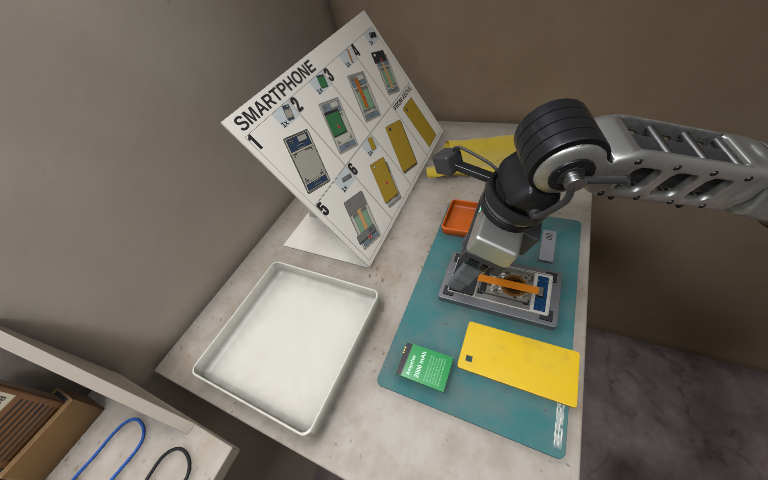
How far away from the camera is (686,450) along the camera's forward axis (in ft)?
3.086

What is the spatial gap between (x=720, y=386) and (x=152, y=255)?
1610mm

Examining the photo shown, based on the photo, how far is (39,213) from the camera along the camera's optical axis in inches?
13.59

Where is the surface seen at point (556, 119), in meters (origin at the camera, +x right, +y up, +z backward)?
(0.136, 0.095, -0.247)

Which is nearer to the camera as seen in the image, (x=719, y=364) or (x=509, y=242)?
(x=509, y=242)

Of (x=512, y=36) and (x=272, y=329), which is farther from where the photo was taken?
(x=512, y=36)

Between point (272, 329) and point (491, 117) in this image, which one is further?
point (491, 117)

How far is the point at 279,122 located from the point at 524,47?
1.646 feet

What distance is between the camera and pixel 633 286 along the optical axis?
38.22 inches

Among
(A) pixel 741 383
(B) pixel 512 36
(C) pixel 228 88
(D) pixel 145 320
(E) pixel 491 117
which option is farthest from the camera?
(A) pixel 741 383

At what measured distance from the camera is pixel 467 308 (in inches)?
17.81

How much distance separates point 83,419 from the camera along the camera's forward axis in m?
0.378

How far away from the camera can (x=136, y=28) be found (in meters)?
0.393

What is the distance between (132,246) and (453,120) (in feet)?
2.319

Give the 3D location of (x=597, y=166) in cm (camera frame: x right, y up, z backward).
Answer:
(16.8, 5.8, -24.7)

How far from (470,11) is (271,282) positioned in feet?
2.086

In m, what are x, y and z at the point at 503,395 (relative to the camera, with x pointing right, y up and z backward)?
(0.142, -0.184, -0.372)

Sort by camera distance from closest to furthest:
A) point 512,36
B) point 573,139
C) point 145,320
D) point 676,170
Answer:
point 573,139, point 676,170, point 145,320, point 512,36

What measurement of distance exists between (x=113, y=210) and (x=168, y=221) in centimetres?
7.1

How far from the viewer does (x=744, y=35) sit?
1.611 feet

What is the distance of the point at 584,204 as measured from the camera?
54.0cm

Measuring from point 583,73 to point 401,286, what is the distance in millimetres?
548

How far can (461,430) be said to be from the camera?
0.361 m
